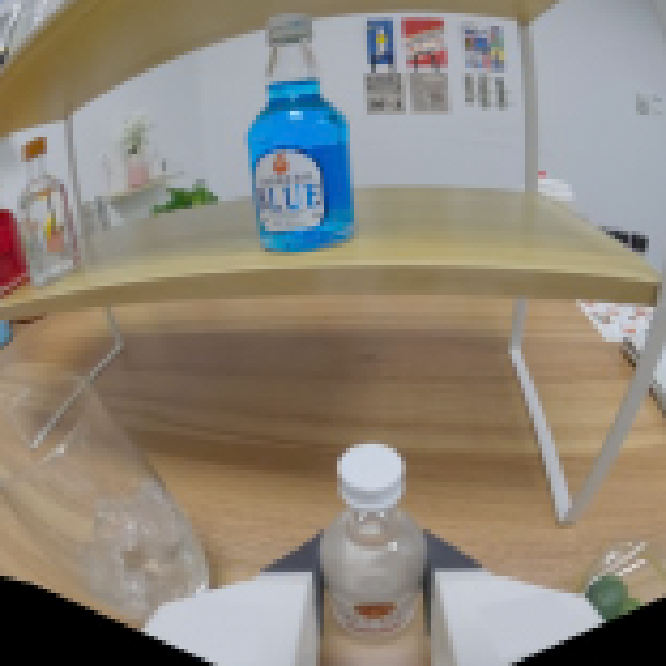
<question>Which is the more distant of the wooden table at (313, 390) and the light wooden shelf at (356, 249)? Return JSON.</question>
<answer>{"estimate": "wooden table"}</answer>
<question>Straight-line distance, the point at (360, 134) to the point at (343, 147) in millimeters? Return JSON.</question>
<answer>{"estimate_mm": 1833}</answer>
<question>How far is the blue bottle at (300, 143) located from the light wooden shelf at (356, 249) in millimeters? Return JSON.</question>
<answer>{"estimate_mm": 44}</answer>
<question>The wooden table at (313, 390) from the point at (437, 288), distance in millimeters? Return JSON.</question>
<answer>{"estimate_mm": 220}</answer>
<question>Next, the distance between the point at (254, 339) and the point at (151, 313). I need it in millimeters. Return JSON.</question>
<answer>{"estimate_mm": 220}</answer>
